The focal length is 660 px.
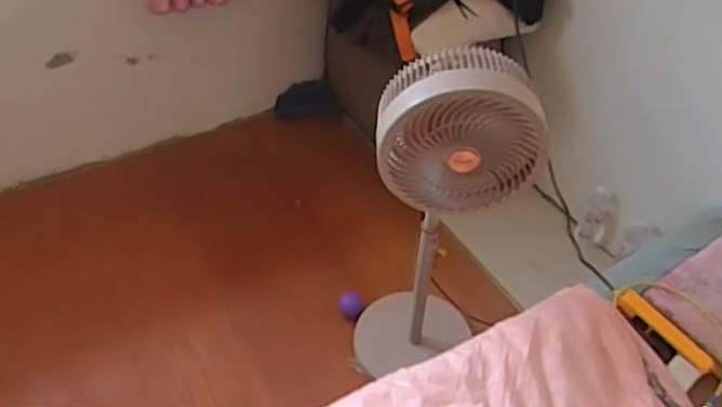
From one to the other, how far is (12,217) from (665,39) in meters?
1.926

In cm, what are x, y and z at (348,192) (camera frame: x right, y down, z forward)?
(-4.4, -4.0, 233.6)

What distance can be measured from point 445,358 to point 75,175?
1563 millimetres

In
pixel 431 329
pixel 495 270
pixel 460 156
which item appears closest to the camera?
pixel 460 156

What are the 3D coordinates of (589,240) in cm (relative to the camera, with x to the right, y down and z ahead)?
(71.2, 11.6, 206.1)

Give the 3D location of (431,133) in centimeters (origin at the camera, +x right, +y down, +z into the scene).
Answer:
(11.7, -11.5, 109.1)

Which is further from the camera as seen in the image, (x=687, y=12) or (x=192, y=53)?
(x=192, y=53)

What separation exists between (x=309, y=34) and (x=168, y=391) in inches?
51.53

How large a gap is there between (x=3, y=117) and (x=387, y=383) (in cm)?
159.8

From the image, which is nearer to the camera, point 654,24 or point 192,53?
point 654,24

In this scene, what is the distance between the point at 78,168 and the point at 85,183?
0.070 meters

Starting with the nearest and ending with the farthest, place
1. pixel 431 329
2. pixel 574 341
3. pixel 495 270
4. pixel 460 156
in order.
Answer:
pixel 460 156, pixel 574 341, pixel 431 329, pixel 495 270

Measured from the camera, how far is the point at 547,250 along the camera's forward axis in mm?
1947

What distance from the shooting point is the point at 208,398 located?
1.647 metres

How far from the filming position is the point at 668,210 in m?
1.738

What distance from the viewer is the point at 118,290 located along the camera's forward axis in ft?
6.028

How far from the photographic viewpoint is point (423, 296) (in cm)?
163.2

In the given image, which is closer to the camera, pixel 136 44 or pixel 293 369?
pixel 293 369

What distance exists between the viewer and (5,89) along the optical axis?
6.719 ft

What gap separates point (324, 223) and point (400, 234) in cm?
28.3

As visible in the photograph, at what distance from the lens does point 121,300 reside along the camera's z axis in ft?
5.957

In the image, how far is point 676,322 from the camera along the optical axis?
1257 millimetres

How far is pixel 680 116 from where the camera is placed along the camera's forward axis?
170.9 cm
